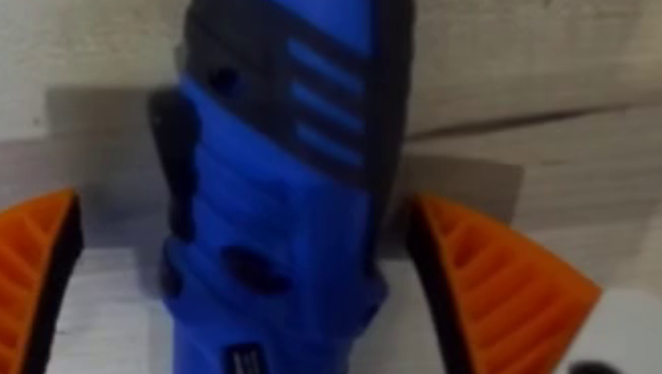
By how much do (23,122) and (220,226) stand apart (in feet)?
0.19

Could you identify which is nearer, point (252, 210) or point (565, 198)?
point (252, 210)

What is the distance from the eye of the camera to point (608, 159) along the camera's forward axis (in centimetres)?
20.4

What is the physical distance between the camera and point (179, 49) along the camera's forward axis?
175mm

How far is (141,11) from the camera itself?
170 millimetres

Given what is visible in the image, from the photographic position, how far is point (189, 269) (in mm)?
184

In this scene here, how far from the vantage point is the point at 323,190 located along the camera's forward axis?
175 millimetres

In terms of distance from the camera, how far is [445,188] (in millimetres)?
204

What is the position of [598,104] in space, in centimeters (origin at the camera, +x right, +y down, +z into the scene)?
(6.5, -2.0, 19.5)

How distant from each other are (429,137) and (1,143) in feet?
0.36

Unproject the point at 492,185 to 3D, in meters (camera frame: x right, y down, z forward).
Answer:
(0.042, 0.000, 0.204)

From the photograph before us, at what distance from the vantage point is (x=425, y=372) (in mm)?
240

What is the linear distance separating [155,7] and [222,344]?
85 mm

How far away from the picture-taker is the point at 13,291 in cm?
15.7

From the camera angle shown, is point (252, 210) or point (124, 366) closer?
point (252, 210)

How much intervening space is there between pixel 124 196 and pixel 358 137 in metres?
0.07

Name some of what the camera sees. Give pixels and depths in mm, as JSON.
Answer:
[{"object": "blue handle", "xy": [281, 169], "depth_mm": 173}]

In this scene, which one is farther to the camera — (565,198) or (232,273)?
(565,198)
